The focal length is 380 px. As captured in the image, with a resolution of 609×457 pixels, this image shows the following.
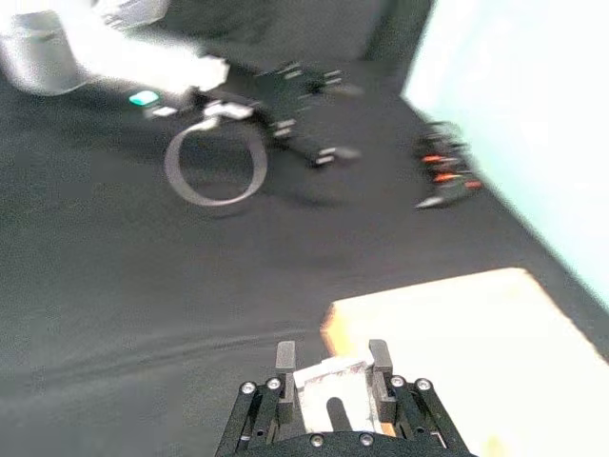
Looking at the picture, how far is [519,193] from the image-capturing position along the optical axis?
803 millimetres

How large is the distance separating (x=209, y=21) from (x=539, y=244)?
681 millimetres

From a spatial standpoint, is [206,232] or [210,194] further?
[210,194]

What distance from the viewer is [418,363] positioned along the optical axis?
0.304m

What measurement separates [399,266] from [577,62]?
605 millimetres

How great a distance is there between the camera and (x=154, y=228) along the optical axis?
0.340m

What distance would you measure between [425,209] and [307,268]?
0.194 metres

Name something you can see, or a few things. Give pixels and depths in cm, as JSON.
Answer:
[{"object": "angle iron", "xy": [333, 384], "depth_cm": 17.3}]

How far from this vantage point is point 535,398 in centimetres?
30.6

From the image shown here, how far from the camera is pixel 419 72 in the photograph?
3.333 feet

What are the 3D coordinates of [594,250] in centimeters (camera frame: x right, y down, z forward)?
(52.2, 3.9, 66.7)

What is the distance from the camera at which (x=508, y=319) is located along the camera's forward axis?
0.361m

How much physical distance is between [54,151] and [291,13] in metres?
0.552

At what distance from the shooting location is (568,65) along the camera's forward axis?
69.2 centimetres

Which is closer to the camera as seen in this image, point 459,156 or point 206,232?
point 206,232

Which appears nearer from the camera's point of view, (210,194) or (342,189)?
(210,194)

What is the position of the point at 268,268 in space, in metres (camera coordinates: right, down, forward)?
(-0.031, 0.036, 0.338)

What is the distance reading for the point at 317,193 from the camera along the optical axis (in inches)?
17.01
